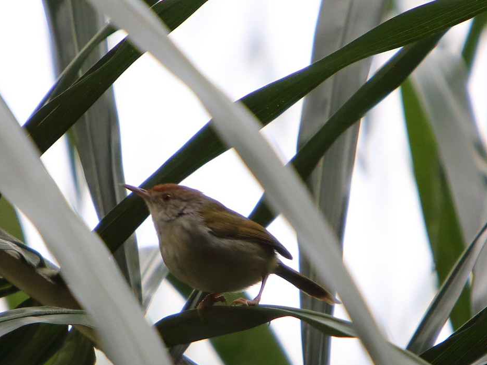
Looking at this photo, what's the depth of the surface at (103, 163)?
31.1 centimeters.
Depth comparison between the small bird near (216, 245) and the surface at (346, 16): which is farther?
The small bird near (216, 245).
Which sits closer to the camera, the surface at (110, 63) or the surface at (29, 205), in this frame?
The surface at (29, 205).
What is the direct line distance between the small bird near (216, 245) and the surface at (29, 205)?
22.2 centimeters.
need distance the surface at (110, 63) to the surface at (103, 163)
4.6 centimeters.
